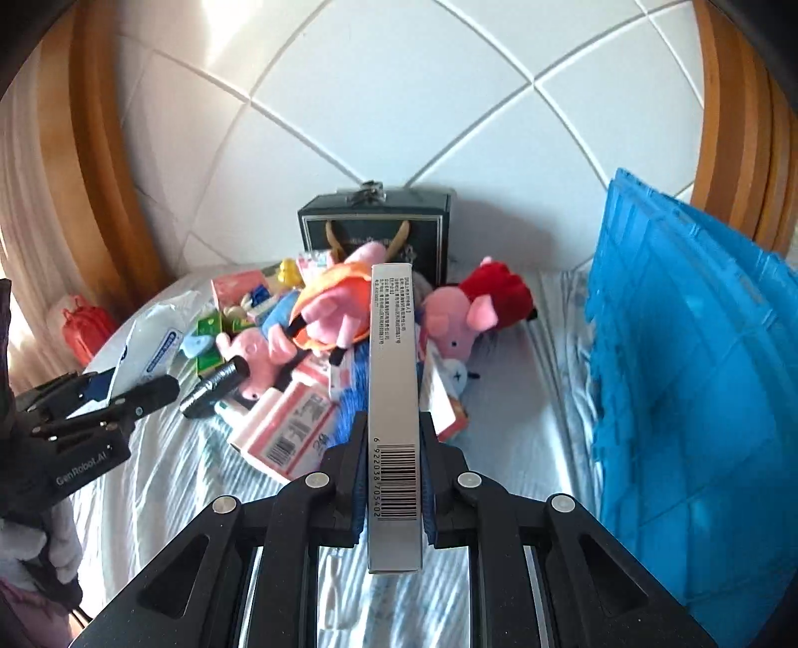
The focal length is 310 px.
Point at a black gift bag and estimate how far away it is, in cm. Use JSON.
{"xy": [374, 230], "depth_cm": 51.5}
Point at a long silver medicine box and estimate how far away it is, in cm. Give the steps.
Location: (393, 399)
Edge pixels: (367, 418), (419, 418)
Span in the image = 419 - 367 = 52 px
Real span ≈ 1.7 cm
Distance from the camera = focal length * real span / span in the image = 310 * 1.7 / 52 = 10.1 cm
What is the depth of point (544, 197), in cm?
55.6
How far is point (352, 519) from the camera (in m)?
0.066
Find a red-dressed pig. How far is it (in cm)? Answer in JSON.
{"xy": [479, 304], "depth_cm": 41.2}
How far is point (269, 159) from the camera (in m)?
0.568
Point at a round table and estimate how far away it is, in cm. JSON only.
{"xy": [150, 474], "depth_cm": 32.2}
